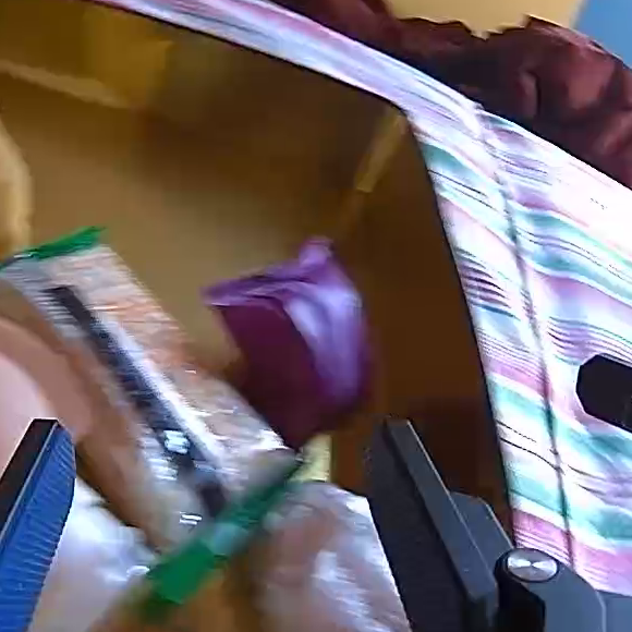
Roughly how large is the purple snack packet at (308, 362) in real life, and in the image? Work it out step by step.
Actual size ~ 5.0 cm
Opposite edges: (265, 269), (335, 420)
Apparent size = sqrt((335 - 265)**2 + (420 - 269)**2) = 166 px
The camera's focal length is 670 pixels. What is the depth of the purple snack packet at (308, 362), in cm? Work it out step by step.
Distance from the camera = focal length * actual size / apparent size = 670 * 5.0 / 166 = 20.2 cm
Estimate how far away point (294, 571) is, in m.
0.146
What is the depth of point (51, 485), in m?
0.104
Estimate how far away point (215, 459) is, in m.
0.164
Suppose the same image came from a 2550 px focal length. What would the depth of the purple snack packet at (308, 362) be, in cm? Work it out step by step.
Distance from the camera = focal length * actual size / apparent size = 2550 * 5.0 / 166 = 76.8 cm
